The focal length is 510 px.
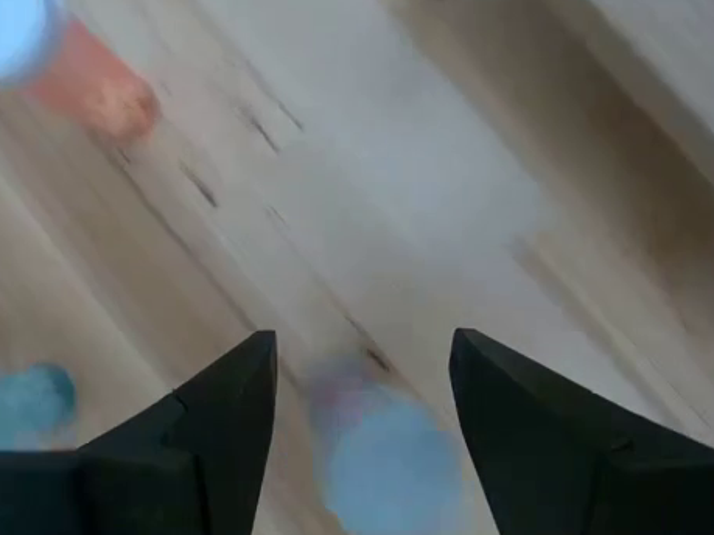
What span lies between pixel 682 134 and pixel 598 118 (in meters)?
0.040

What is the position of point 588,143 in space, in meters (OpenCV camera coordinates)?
(0.070, -0.038, 0.158)

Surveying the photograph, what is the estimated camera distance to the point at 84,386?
0.159 m

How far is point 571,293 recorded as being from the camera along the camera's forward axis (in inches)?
6.20

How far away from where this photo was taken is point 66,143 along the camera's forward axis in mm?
160

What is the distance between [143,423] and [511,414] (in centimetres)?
5.4

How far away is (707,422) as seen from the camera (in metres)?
0.157

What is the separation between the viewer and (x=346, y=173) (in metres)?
0.159

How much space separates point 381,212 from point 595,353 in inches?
3.03

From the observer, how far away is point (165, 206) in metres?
0.159

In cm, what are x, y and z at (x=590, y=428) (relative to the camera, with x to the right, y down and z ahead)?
(2.9, 2.0, 6.6)

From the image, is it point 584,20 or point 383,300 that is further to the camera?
point 383,300

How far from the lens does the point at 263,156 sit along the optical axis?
15.9 cm

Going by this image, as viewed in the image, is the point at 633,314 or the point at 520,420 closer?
the point at 520,420

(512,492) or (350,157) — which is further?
(350,157)

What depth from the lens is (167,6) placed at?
0.525 ft

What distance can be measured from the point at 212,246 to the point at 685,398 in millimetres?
151

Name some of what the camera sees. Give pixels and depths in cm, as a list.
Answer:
- pink white-capped medicine bottle (357, 400): 15.8 cm
